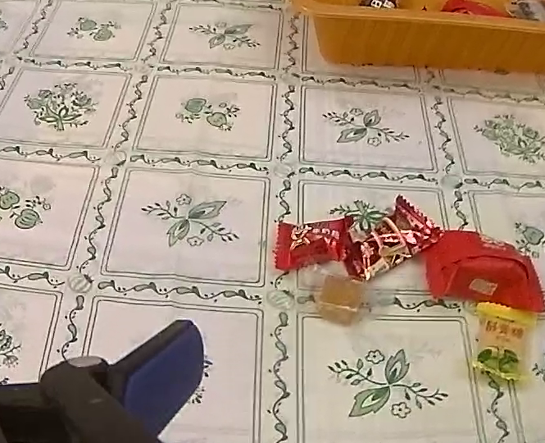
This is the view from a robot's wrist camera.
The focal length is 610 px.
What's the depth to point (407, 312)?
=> 0.30 m
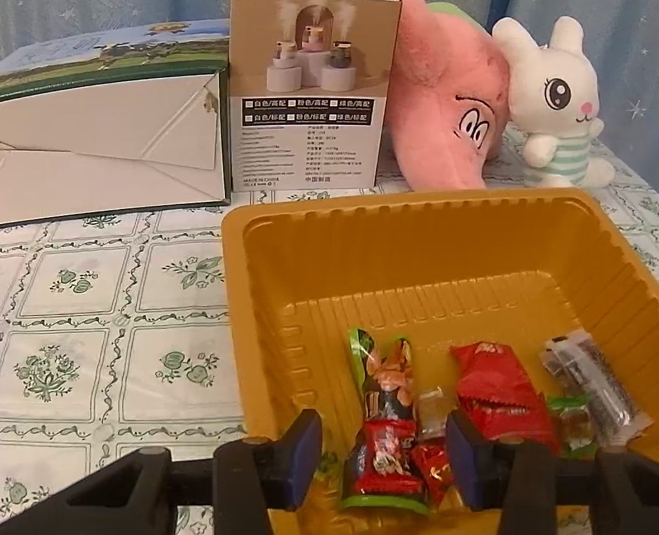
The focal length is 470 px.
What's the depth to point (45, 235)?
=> 0.37 m
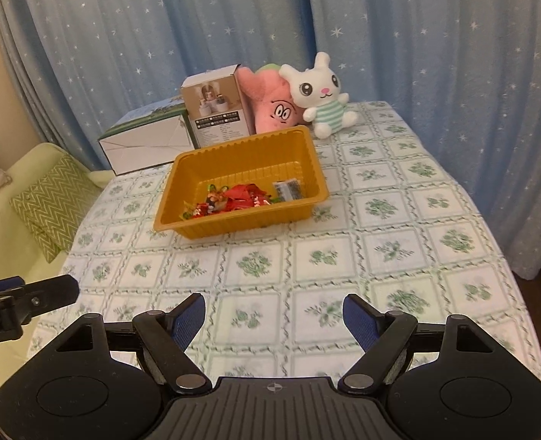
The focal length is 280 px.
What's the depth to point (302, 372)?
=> 0.28 m
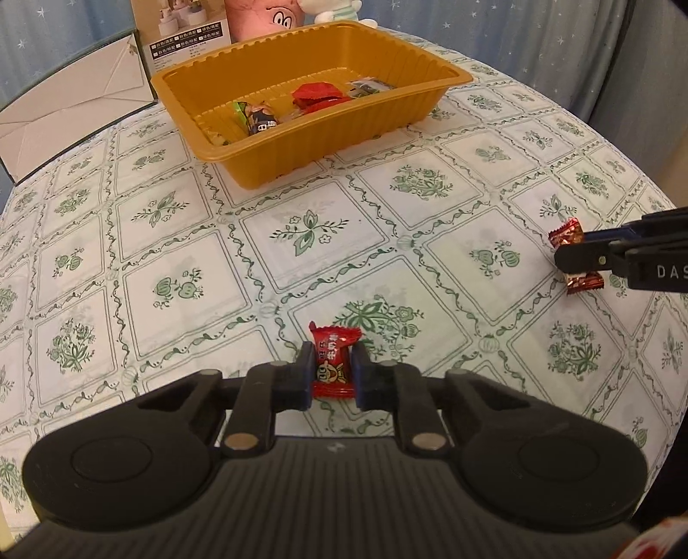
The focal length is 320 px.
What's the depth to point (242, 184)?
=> 0.24 m
